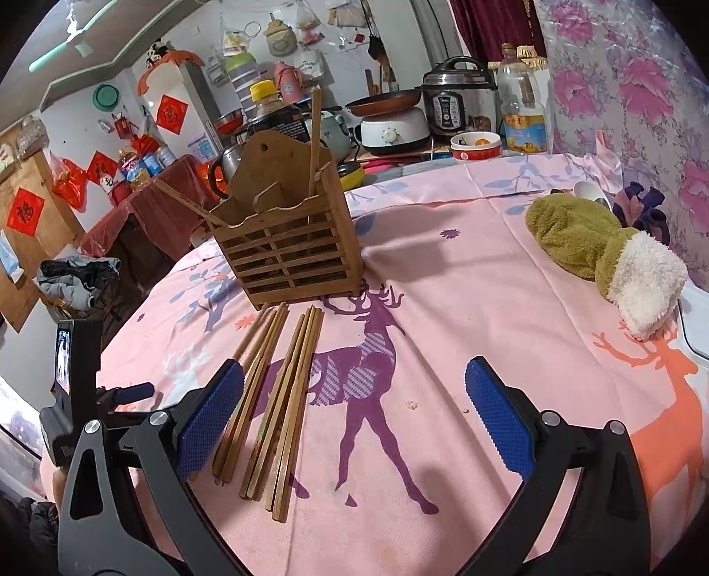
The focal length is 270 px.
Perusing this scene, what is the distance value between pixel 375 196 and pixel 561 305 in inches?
14.91

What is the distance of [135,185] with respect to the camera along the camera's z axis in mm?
1272

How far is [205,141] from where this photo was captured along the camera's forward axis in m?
1.90

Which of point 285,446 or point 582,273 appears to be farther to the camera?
point 582,273

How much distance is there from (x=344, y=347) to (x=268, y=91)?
1.042 ft

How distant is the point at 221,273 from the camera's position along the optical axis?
459mm

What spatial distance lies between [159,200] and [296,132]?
1.70 metres

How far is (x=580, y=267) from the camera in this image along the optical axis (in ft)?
0.65

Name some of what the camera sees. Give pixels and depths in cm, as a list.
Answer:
- chopsticks (275,390): 21.7 cm
- holder (288,239): 27.4 cm

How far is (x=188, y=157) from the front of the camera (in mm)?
1710

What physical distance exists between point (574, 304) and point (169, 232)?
1997 mm

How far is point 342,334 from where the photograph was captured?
25.4cm

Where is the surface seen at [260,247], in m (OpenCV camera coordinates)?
(-0.103, -0.039, 0.284)

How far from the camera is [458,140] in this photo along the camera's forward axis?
53.4 centimetres

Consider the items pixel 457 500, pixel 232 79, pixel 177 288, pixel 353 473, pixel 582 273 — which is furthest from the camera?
pixel 232 79

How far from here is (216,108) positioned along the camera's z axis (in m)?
1.93

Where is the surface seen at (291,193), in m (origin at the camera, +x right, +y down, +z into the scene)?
(-0.074, -0.105, 0.300)

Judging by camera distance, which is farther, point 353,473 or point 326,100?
point 326,100
